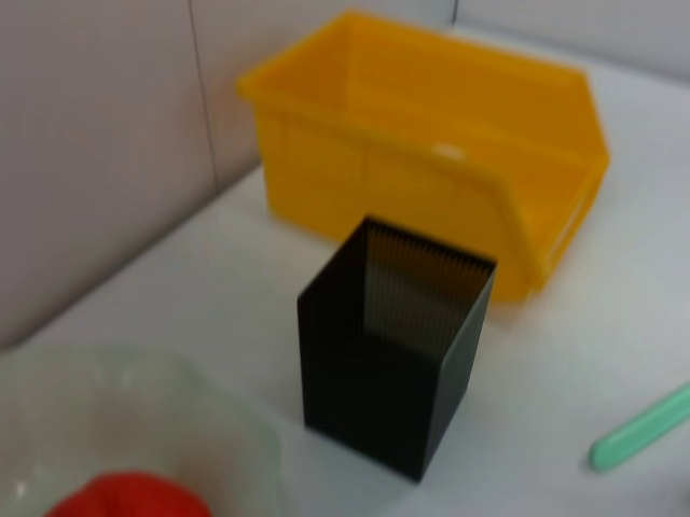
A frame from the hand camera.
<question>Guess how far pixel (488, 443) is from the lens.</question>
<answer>36.2 cm</answer>
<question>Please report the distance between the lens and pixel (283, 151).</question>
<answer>43.5 cm</answer>
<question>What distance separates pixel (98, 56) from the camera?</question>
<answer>38.5 cm</answer>
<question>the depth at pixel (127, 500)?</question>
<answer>27.6 cm</answer>
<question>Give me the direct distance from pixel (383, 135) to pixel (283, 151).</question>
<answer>8.7 cm</answer>
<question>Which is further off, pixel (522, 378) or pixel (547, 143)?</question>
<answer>Pixel (547, 143)</answer>
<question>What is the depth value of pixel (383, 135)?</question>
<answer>37.4 cm</answer>
